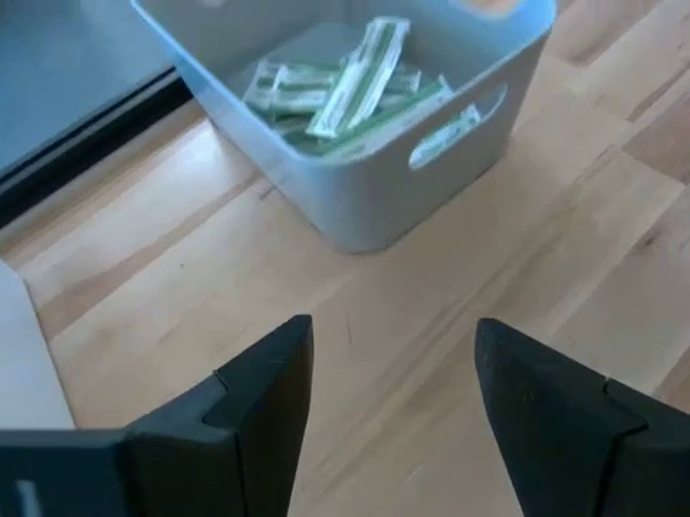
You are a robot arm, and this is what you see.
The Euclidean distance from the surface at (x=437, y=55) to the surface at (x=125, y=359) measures 9.7 in.
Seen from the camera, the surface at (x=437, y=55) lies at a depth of 11.1 in.
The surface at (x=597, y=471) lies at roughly 2.4 in from the camera.
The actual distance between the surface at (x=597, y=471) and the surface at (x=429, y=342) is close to 6.2 in.
